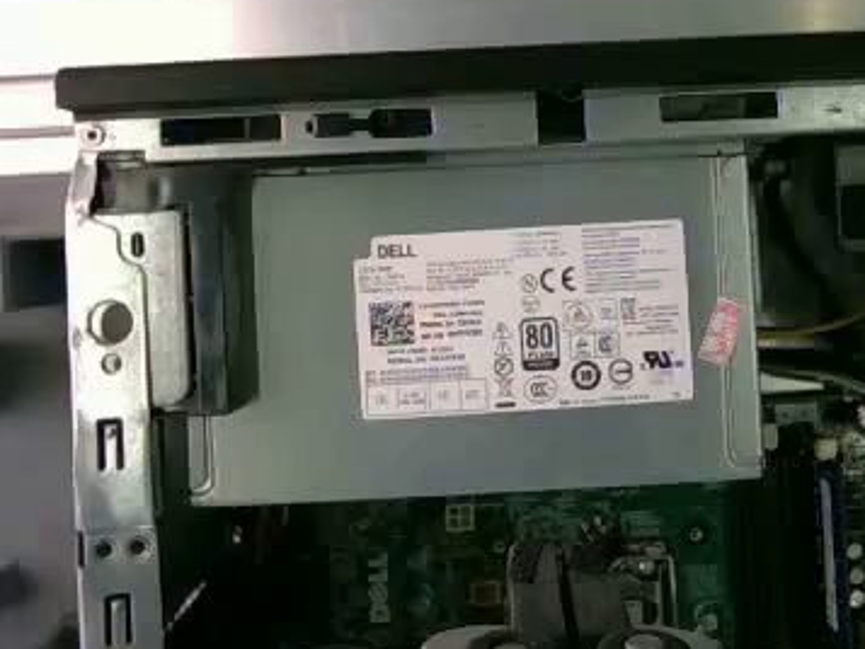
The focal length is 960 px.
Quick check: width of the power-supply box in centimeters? I'd say 7.6 centimetres.
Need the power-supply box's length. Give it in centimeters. 11.5 centimetres end to end.
